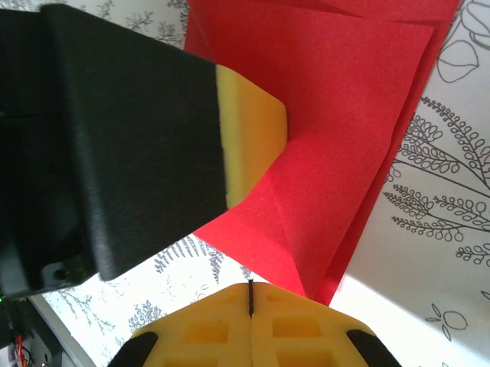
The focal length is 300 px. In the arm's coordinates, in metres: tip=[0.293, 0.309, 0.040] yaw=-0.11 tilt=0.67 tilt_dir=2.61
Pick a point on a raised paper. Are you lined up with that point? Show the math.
Raised paper: at (337, 115)
Where the gripper would land if it went straight down: (292, 264)
Offset right in the picture ≈ 0.016 m
Offset up in the picture ≈ 0.055 m
Picture right, in the arm's axes = (cos(yaw), sin(yaw)) = (cos(-0.11), sin(-0.11)) = (0.994, -0.110)
Picture up, in the arm's axes = (-sin(yaw), cos(yaw)) = (0.110, 0.994)
Move = offset right × picture right + offset up × picture up = 0.016 × (0.994, -0.110) + 0.055 × (0.110, 0.994) = (0.022, 0.053) m
New position = tip + move = (0.293, 0.309) + (0.022, 0.053) = (0.315, 0.362) m
Distance to move = √(0.022² + 0.053²) = 0.057 m
Lined up (within 0.02 m)? 0.057 ≥ 0.02, so no
